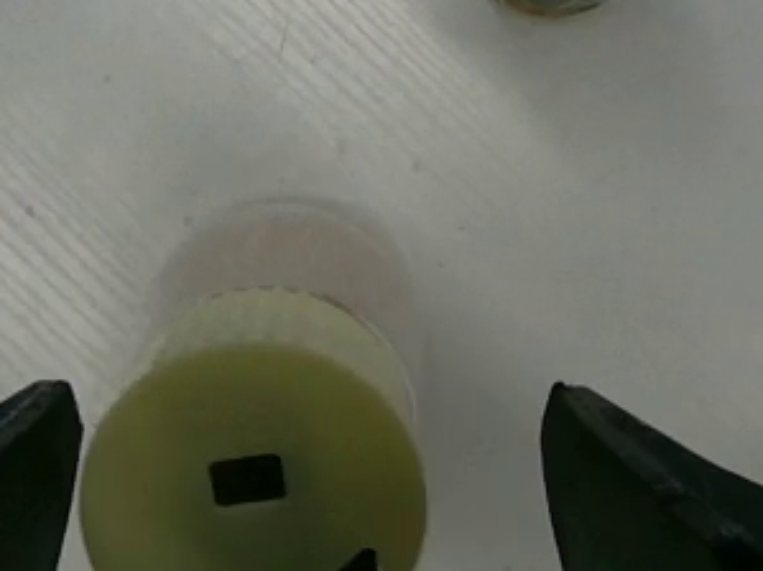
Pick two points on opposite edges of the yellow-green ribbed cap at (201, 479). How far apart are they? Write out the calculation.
Real span ≈ 4.4 cm
Edge pixels: (82, 479), (422, 479)
Span in pixels = 422 - 82 = 340 px
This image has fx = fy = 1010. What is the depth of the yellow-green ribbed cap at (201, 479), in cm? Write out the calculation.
Depth = focal length · real span / span in pixels = 1010 · 4.4 / 340 = 13.1 cm
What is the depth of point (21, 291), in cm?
23.1
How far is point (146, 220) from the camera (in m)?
0.23
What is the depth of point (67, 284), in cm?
23.2
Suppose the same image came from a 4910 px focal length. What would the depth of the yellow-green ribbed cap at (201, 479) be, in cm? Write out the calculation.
Depth = focal length · real span / span in pixels = 4910 · 4.4 / 340 = 63.5 cm
